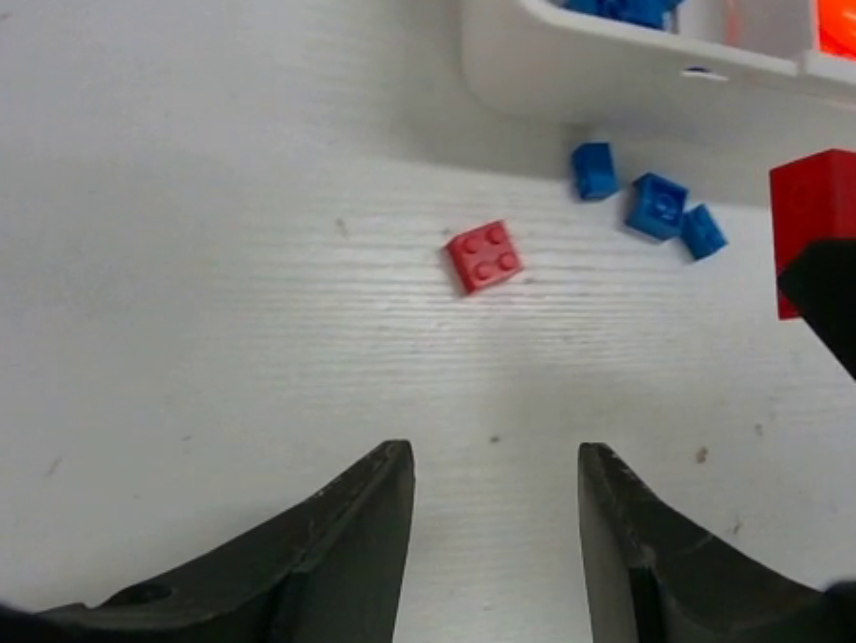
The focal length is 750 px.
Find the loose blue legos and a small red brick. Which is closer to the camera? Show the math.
Loose blue legos: pixel (654, 205), depth ≈ 23.2 cm
Small red brick: pixel (485, 256), depth ≈ 20.8 cm
Depths: 20.8 < 23.2
Answer: small red brick
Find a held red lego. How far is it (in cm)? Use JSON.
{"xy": [818, 212], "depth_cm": 14.3}
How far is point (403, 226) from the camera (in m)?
0.209
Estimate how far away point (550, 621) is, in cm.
21.2
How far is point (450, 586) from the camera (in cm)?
20.3
